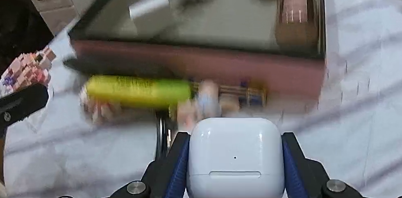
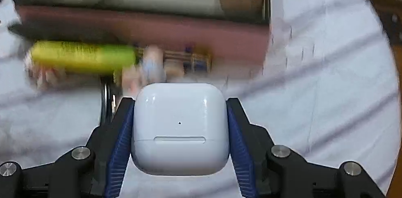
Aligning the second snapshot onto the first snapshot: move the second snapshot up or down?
Down.

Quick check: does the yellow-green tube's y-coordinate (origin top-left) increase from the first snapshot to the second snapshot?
No.

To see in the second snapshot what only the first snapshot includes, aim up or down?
Up.

